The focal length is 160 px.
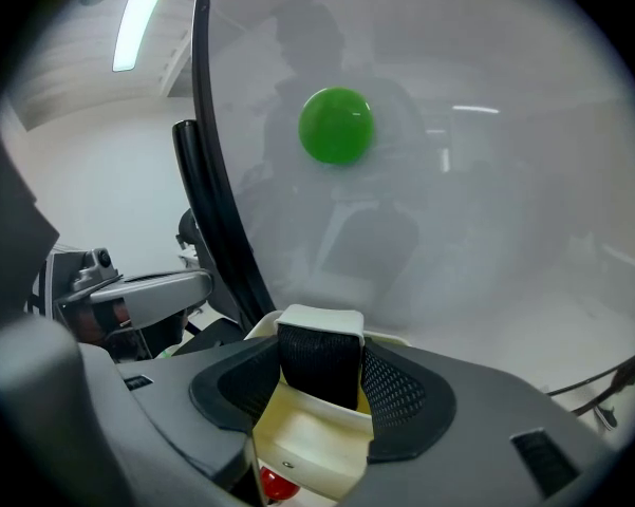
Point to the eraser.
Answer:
[320,337]

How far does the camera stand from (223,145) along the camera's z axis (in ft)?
0.29

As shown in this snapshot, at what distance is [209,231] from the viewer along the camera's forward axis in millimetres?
113

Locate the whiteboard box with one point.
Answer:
(303,453)

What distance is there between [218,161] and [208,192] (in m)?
0.02

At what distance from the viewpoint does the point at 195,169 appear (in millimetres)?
93

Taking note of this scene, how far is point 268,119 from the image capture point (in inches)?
2.82

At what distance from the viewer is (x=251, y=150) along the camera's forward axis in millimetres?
84

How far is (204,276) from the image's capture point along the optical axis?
0.450 ft

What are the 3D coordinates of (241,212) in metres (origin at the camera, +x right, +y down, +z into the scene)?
(-0.058, -0.031, 0.114)

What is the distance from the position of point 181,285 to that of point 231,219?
7.6 cm

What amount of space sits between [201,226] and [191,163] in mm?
48

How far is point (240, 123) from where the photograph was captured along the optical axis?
0.08 meters

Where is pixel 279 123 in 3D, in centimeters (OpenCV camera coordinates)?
(-2.1, -7.0, 7.1)

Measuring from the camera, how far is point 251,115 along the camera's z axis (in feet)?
0.24
